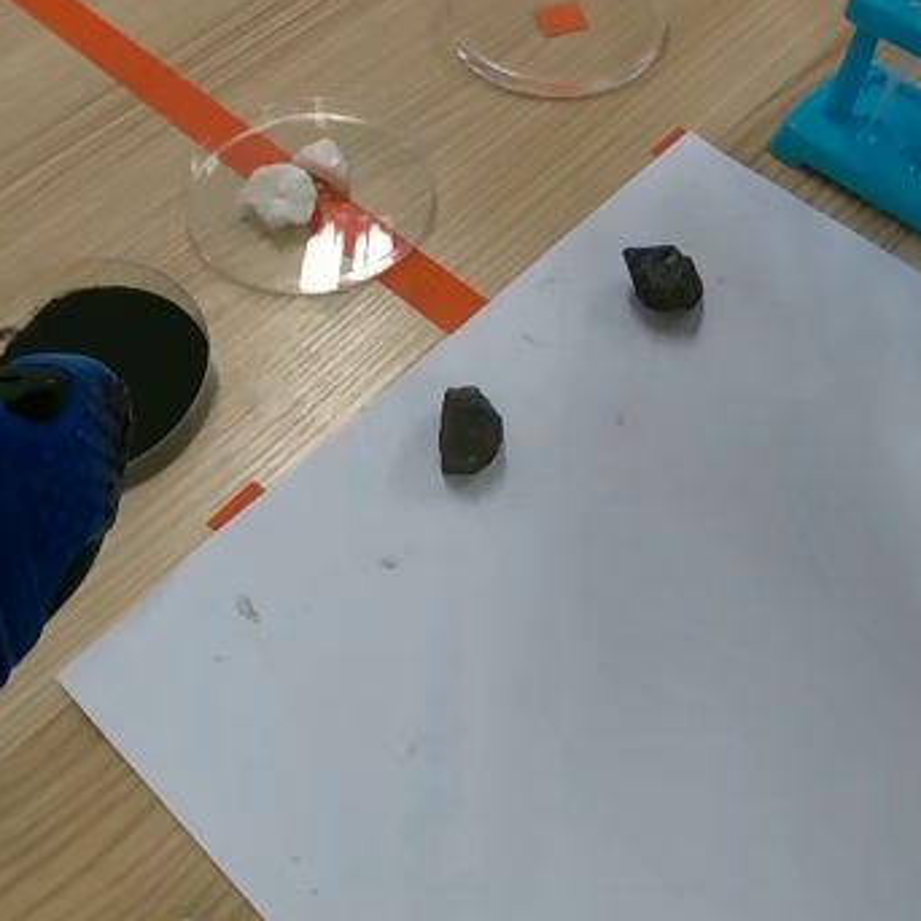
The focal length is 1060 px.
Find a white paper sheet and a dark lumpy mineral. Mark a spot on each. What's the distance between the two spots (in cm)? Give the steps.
White paper sheet: at (650, 725), depth ≈ 28.4 cm
Dark lumpy mineral: at (469, 429), depth ≈ 31.7 cm
Difference in the image plane ≈ 9.2 cm
Depth difference = 31.7 - 28.4 = 3.3 cm
Distance = sqrt(difference in the image plane^2 + depth difference^2) = sqrt(9.2^2 + 3.3^2) = 9.8 cm
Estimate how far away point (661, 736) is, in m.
0.283
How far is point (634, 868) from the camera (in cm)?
26.5
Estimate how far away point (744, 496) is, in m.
0.321
